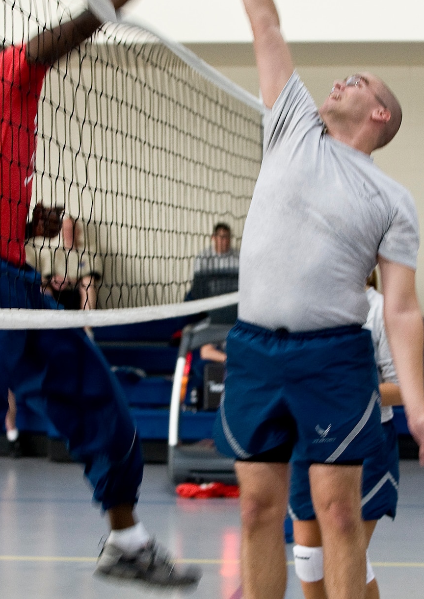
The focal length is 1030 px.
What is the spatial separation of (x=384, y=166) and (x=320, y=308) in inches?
306

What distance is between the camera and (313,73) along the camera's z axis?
32.7 ft

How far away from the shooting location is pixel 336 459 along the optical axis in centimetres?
242

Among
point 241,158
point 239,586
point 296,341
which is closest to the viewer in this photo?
point 296,341

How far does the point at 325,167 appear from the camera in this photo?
2544 millimetres

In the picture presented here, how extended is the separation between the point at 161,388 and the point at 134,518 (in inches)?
223

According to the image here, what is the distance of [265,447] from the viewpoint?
8.18ft

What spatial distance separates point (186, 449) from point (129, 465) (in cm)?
433

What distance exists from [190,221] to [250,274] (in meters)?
7.23

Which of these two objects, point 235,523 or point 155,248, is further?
point 155,248

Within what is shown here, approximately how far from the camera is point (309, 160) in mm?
2550

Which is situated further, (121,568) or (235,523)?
(235,523)

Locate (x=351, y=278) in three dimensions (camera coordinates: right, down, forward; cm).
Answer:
(34, -5, 251)

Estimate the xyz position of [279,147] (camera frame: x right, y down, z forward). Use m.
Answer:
(0.17, -0.39, 2.63)

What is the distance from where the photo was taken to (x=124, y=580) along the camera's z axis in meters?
2.90

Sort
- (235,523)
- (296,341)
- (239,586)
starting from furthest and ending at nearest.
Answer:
(235,523) → (239,586) → (296,341)

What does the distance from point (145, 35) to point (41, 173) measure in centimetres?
114

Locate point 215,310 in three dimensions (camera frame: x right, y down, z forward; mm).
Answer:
(24, 82, 7615)

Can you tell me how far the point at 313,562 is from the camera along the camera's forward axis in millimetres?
3105

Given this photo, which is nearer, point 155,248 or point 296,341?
point 296,341

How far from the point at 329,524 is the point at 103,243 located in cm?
788

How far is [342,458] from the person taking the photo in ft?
7.95

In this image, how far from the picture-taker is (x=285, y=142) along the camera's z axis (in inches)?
103
